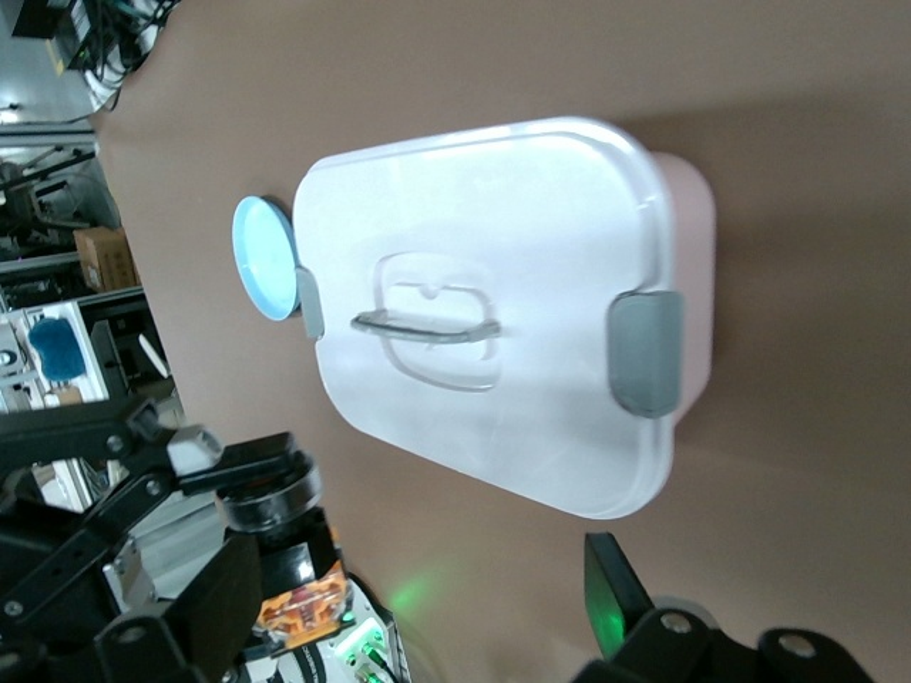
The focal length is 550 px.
the white lid @ x=486, y=249 position wrt fingertips:
Right by 29 millimetres, up by 96 millimetres, forward by 183 millimetres.
